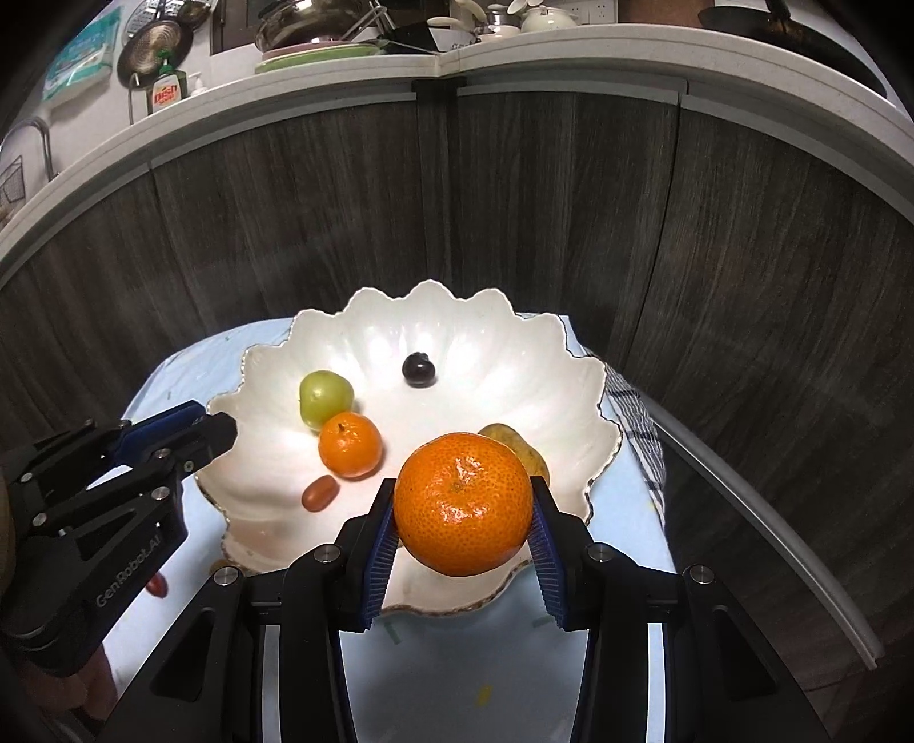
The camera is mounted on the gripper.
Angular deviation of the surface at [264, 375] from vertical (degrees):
30 deg
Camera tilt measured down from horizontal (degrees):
43 deg
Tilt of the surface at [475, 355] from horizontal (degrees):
41 deg
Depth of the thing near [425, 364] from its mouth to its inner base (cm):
6.0 centimeters
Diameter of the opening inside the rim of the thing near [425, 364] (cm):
27.2 centimeters
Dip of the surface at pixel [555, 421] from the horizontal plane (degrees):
48 deg
